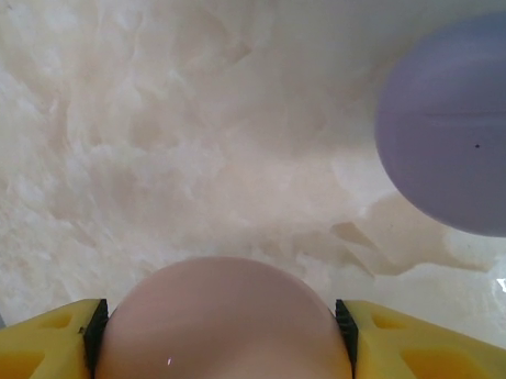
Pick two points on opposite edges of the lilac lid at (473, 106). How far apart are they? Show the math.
Actual size ≈ 4.7 cm
Edges: (473, 19), (473, 233)
Size in pixels = 233 − 19 = 214 px
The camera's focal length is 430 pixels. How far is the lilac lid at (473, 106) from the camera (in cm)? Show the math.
Depth = focal length × actual size ÷ size in pixels = 430 × 4.7 ÷ 214 = 9.4 cm
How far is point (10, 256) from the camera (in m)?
0.40
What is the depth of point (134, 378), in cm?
7.6
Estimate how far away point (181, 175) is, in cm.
18.9
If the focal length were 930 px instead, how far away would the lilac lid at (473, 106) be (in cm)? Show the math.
Depth = focal length × actual size ÷ size in pixels = 930 × 4.7 ÷ 214 = 20.4 cm
